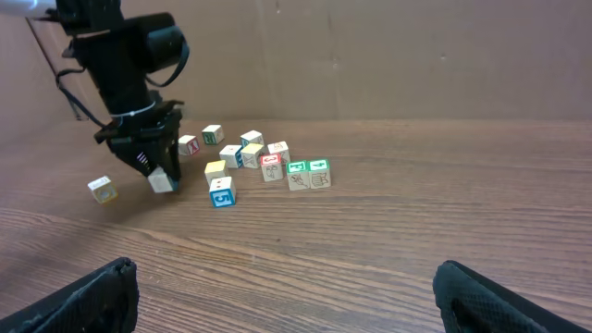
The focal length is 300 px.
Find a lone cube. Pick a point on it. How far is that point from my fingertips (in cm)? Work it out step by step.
Where the fingertips would meet: at (292, 275), depth ≈ 9.5 cm
Lone cube: at (103, 189), depth ≈ 47.5 cm
Ahead = object depth - fingertip depth = 47.5 - 9.5 = 38.0 cm
Right of the fingertips ≈ -30.3 cm
Down from the fingertips ≈ 0.3 cm
Straight-line distance = √(ahead² + right² + down²) = √(38.0² + (-30.3)² + 0.3²) = 48.6 cm
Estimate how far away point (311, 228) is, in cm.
36.5
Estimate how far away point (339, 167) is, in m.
0.47
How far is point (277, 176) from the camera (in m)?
0.46
